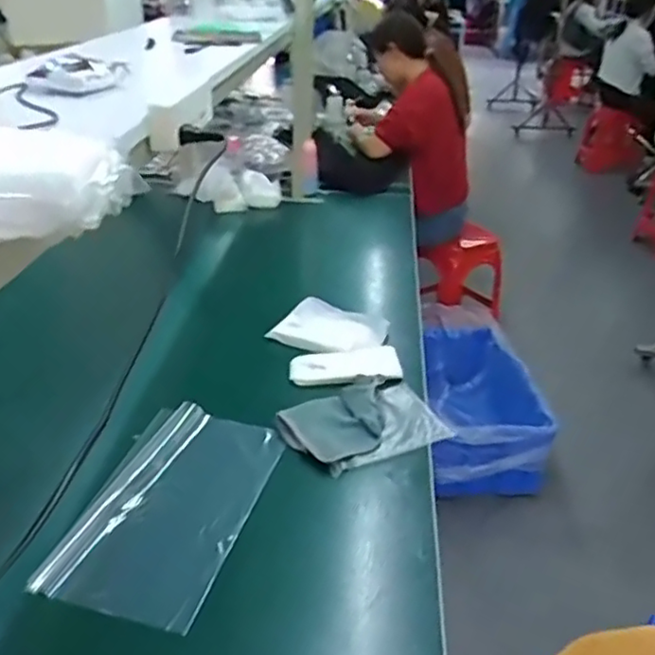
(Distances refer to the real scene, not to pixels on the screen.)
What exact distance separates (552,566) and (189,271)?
1.413 metres

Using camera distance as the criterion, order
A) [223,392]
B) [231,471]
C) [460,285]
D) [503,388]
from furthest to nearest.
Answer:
1. [460,285]
2. [503,388]
3. [223,392]
4. [231,471]

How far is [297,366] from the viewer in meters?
1.125

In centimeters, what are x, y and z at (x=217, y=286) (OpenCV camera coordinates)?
(-32.3, -12.1, 192.2)

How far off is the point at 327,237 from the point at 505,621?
1258 mm

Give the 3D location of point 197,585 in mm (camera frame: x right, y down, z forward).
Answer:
(-150, 296, 754)

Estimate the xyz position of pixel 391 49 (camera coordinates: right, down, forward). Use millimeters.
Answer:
(198, -860, 2029)

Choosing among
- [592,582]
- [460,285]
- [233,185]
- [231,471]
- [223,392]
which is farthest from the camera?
[460,285]

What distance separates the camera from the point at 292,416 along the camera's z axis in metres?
1.014

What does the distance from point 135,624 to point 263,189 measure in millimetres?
1313

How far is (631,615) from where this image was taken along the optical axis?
2039 millimetres

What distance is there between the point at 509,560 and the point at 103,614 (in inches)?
61.26

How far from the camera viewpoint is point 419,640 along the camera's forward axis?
2.384 ft

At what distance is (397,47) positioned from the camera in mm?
1996

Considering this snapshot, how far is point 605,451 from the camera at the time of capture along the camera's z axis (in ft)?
7.160

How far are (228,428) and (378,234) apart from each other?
113.1cm

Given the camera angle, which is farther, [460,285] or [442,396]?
[460,285]

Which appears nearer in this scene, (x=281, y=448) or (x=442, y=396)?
(x=281, y=448)

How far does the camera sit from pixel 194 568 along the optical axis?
30.61 inches

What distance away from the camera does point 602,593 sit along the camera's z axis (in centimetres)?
201.8

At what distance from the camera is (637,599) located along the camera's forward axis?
203.4cm

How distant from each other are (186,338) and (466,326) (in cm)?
124.7

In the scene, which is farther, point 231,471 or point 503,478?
point 503,478
